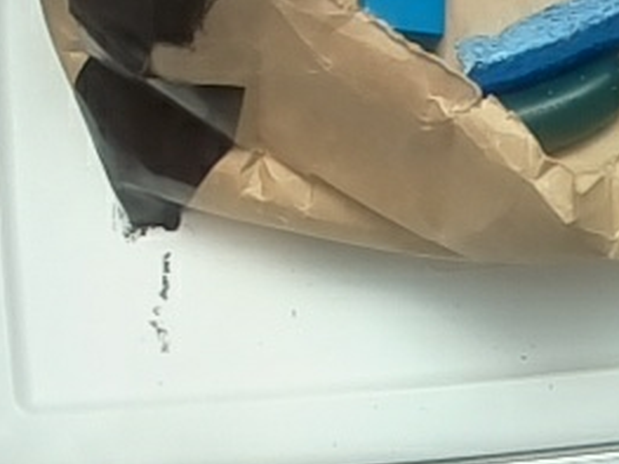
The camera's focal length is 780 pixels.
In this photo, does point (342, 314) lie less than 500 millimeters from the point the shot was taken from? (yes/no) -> yes
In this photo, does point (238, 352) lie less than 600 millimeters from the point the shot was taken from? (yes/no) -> yes
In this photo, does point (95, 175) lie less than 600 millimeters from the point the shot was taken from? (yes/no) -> yes
